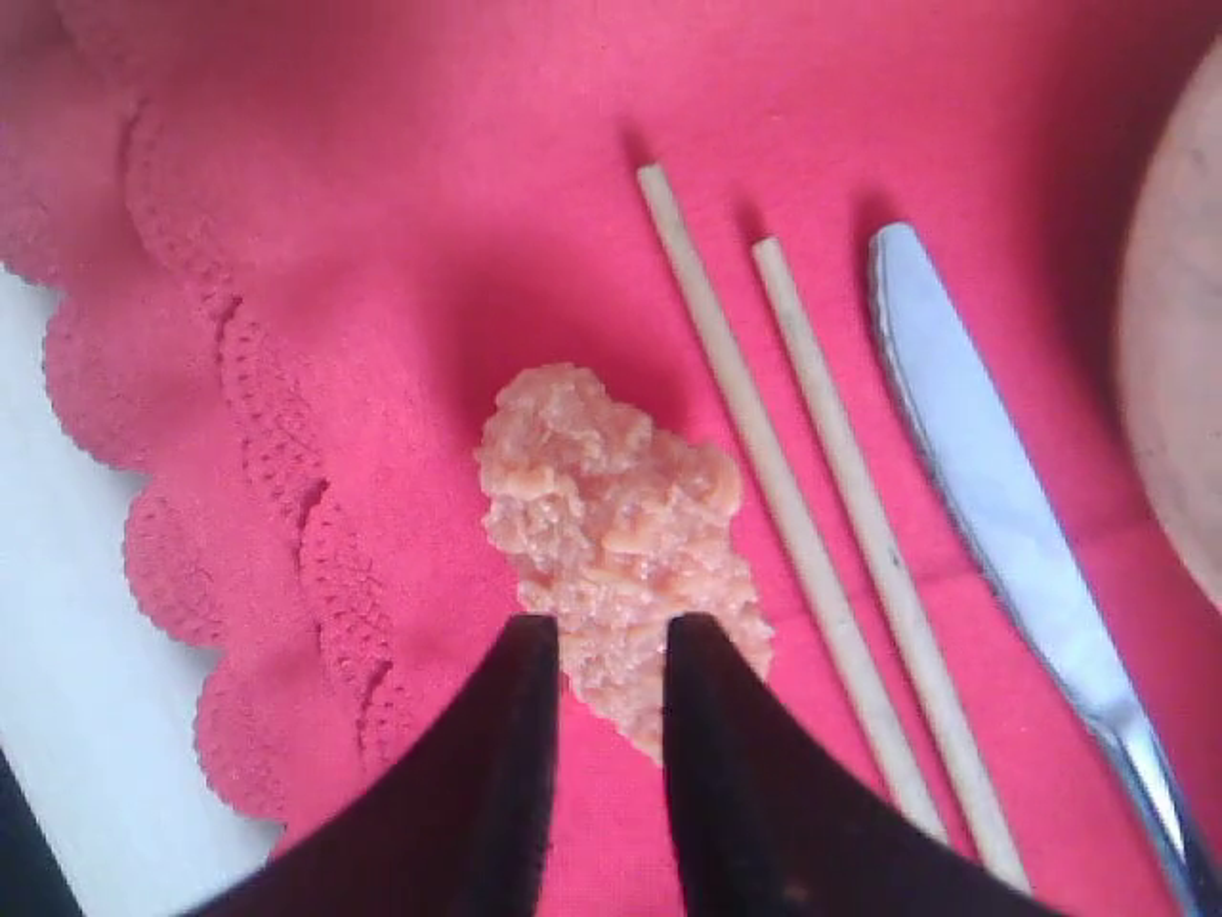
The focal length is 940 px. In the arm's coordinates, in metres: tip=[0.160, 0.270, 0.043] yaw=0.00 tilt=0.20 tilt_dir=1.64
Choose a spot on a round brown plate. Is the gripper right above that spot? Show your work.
Round brown plate: at (1169, 354)
Going straight down, the gripper lands at: (604, 587)
Error right in the picture ~ 0.096 m
Error up in the picture ~ 0.038 m
Picture right, in the arm's axes = (cos(yaw), sin(yaw)) = (cos(0.00), sin(0.00)) = (1.000, 0.000)
Picture up, in the arm's axes = (-sin(yaw), cos(yaw)) = (0.000, 1.000)
Move = error right * picture right + error up * picture up = 0.096 * (1.000, 0.000) + 0.038 * (0.000, 1.000) = (0.096, 0.038) m
Target = tip + move = (0.160, 0.270) + (0.096, 0.038) = (0.256, 0.308) m
Distance to move = sqrt(0.096**2 + 0.038**2) = 0.103 m
Lined up (within 0.02 m)? 0.103 >= 0.02, so no
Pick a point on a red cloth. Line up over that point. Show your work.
Red cloth: at (312, 218)
Going straight down, the gripper lands at: (604, 587)
Error right in the picture ~ -0.052 m
Error up in the picture ~ 0.058 m
Picture right, in the arm's axes = (cos(yaw), sin(yaw)) = (cos(0.00), sin(0.00)) = (1.000, 0.000)
Picture up, in the arm's axes = (-sin(yaw), cos(yaw)) = (0.000, 1.000)
Move = error right * picture right + error up * picture up = -0.052 * (1.000, 0.000) + 0.058 * (0.000, 1.000) = (-0.052, 0.058) m
Target = tip + move = (0.160, 0.270) + (-0.052, 0.058) = (0.108, 0.328) m
Distance to move = sqrt((-0.052)**2 + 0.058**2) = 0.078 m
Already lined up (within 0.02 m)? 0.078 >= 0.02, so no
